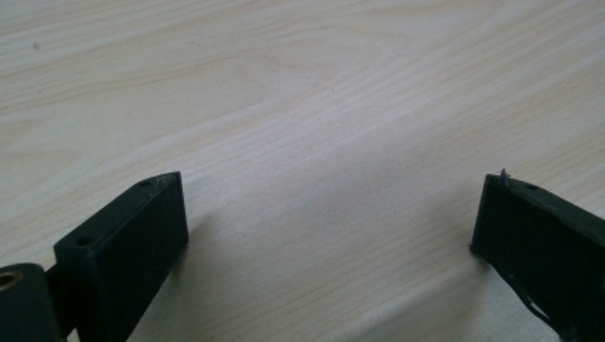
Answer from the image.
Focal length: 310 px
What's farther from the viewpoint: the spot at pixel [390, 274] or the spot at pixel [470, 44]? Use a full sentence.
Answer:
In this photo, of the spot at pixel [390, 274] and the spot at pixel [470, 44], the more distant one is the spot at pixel [470, 44].
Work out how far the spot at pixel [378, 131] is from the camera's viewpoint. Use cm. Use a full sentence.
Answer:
The camera is separated from the spot at pixel [378, 131] by 11.6 cm.
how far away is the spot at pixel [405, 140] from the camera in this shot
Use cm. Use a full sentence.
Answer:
The scene depth at the spot at pixel [405, 140] is 11.4 cm.
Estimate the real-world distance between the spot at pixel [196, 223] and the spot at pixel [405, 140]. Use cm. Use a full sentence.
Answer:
As the crow flies, the spot at pixel [196, 223] to the spot at pixel [405, 140] is 8.0 cm.
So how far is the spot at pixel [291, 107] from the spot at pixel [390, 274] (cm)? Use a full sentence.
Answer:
The actual distance between the spot at pixel [291, 107] and the spot at pixel [390, 274] is close to 7.0 cm.
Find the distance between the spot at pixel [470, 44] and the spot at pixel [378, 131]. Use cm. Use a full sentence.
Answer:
The straight-line distance between the spot at pixel [470, 44] and the spot at pixel [378, 131] is 6.6 cm.
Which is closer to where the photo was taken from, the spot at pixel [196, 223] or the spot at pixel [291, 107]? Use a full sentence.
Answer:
Between the spot at pixel [196, 223] and the spot at pixel [291, 107], the one closer to the camera is the spot at pixel [196, 223].
